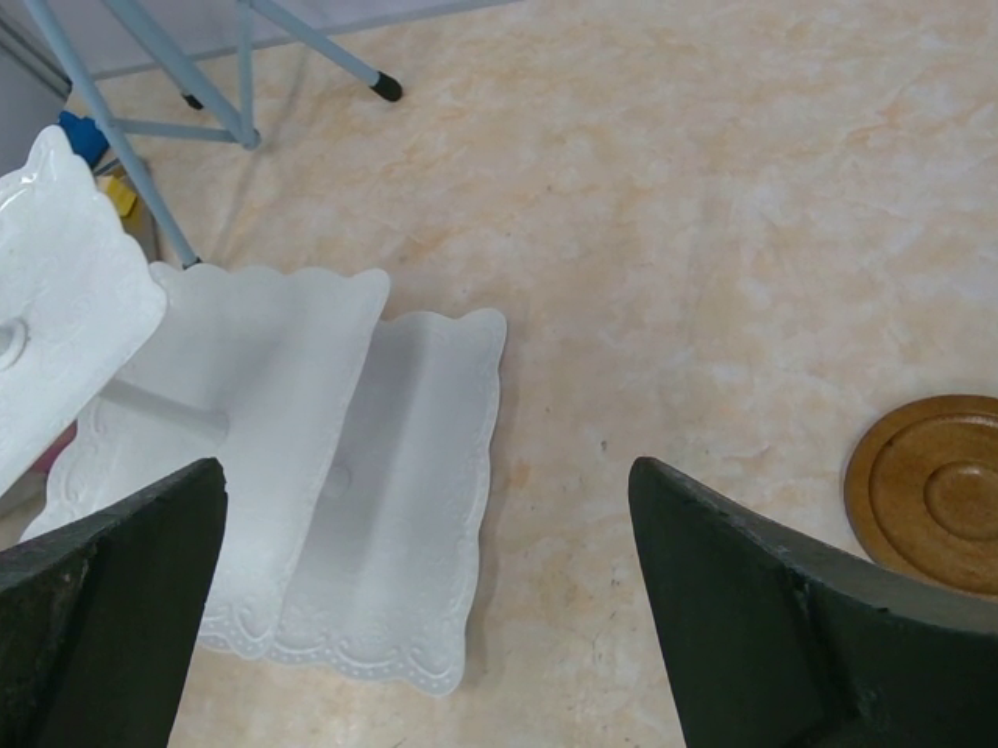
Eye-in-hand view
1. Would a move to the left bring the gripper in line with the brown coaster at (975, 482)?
No
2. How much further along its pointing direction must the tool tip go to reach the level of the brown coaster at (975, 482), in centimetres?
9.5 cm
